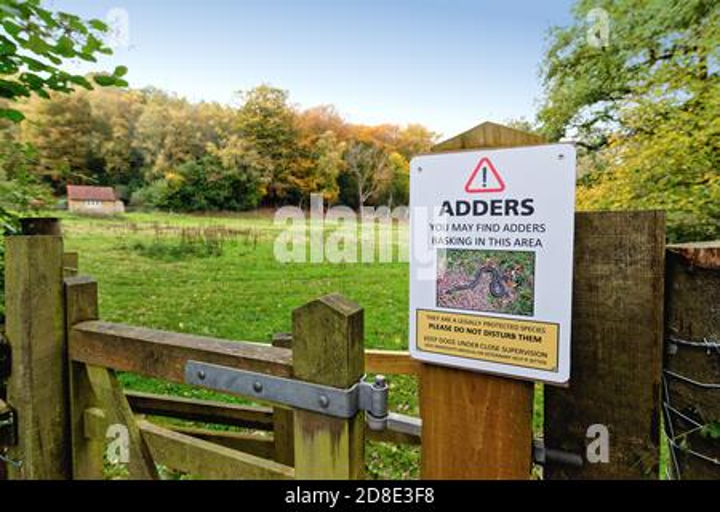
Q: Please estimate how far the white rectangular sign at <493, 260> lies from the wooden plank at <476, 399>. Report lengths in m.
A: Approximately 0.203 metres.
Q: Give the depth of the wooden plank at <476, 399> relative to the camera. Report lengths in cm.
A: Approximately 66.0 centimetres.
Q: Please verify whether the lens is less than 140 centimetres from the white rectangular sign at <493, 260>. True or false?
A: True.
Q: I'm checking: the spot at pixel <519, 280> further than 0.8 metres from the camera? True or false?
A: False.
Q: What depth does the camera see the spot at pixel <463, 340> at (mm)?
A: Approximately 662 millimetres.
